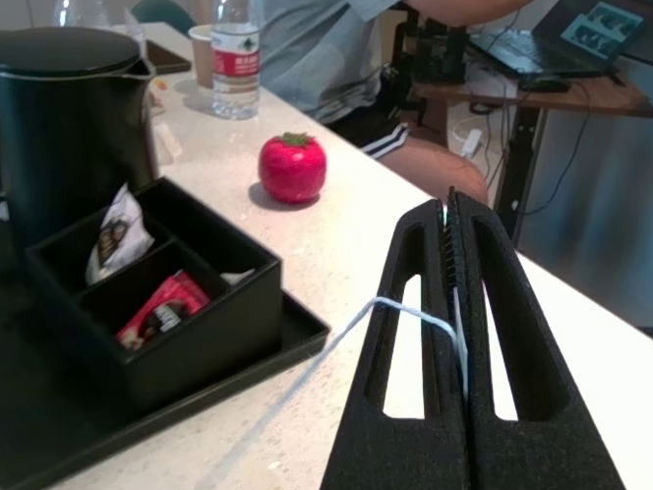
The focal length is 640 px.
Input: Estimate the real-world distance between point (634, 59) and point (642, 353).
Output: 107.1cm
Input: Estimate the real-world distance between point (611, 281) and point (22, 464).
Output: 167.1cm
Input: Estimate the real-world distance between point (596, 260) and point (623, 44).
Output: 66.5cm
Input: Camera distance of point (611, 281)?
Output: 174.7cm
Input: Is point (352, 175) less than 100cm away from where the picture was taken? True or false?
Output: true
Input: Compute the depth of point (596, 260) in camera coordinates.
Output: 176.7cm
